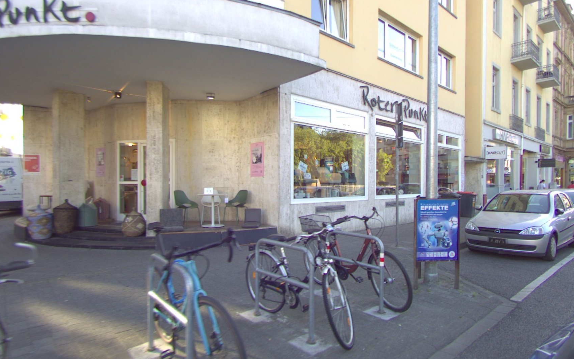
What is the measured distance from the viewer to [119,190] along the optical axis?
38.3 ft

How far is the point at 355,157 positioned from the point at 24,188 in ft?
32.8

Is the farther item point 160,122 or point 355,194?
point 355,194

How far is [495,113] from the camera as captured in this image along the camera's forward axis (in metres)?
18.0

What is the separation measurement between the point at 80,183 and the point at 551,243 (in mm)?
11992

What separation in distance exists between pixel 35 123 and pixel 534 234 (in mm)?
13127

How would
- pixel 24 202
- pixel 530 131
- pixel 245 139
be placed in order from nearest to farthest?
pixel 245 139, pixel 24 202, pixel 530 131

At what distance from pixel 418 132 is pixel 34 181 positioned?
13060 millimetres

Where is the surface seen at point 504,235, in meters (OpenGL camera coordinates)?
(4.53, -1.13, -7.07)

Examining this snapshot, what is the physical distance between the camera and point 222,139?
9.12 meters

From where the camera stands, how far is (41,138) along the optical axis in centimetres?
990

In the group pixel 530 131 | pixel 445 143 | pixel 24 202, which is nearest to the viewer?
pixel 24 202

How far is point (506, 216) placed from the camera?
733 centimetres

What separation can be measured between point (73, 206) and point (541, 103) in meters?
30.1

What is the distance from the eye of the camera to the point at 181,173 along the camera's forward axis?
896 centimetres

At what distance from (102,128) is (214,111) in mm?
3609

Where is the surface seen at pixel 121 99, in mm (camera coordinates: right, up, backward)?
(-4554, 2122, -9088)

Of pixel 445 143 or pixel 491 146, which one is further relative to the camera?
pixel 491 146

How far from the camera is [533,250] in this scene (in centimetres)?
681

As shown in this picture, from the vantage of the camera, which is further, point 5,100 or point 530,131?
point 530,131

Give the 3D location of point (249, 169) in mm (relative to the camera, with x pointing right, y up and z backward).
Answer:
(-986, 244, -8767)

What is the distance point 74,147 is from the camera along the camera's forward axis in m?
8.24

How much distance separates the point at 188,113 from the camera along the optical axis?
29.5 ft
